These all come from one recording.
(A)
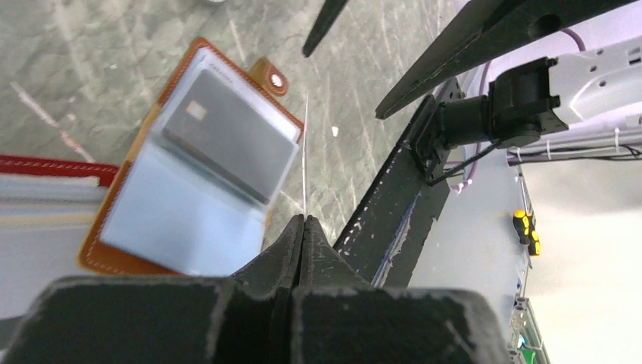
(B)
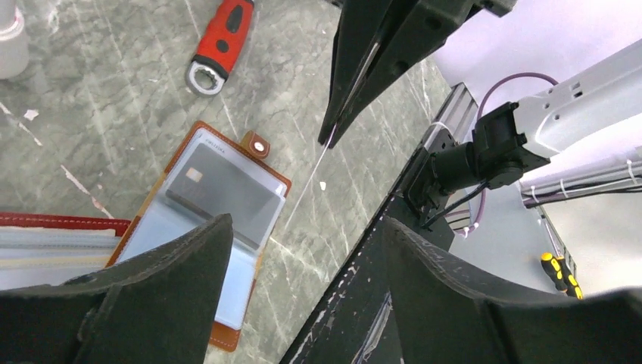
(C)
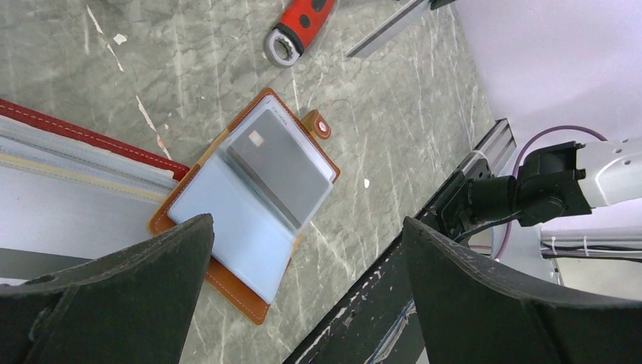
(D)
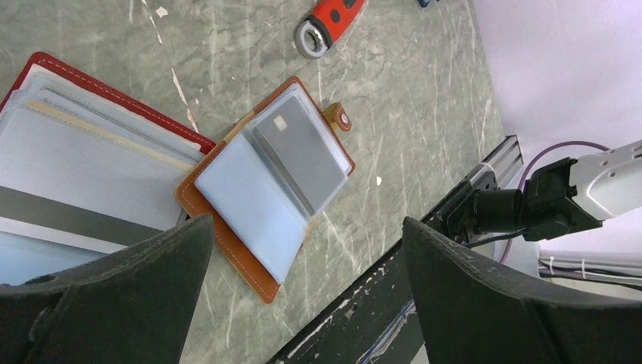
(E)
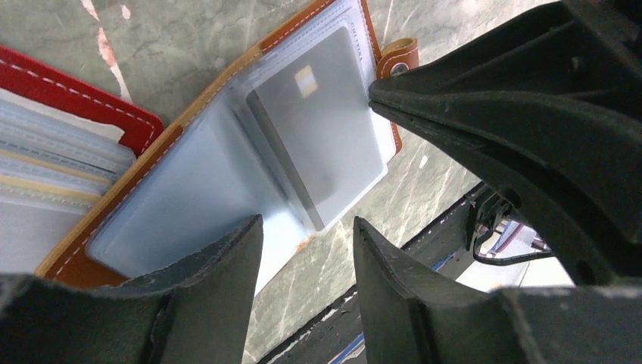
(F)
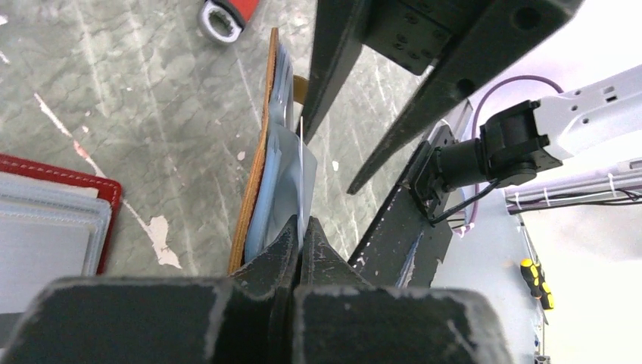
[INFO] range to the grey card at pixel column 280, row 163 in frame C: 26.1 centimetres
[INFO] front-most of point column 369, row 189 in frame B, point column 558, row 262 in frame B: point column 369, row 189 in frame B
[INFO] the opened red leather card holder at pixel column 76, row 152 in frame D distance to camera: 16.3 centimetres
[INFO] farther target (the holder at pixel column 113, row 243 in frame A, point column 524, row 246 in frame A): point column 524, row 246 in frame A
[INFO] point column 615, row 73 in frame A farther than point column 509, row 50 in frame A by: 18.0 centimetres
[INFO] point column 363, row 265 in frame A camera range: 32.4 centimetres
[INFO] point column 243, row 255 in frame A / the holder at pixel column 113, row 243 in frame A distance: 7.7 centimetres
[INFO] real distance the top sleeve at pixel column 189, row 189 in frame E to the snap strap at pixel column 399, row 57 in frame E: 11.7 centimetres
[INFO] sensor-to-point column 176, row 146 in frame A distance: 19.0 centimetres
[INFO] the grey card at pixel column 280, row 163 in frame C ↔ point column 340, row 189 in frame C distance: 8.1 centimetres
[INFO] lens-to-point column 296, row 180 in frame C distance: 26.8 centimetres
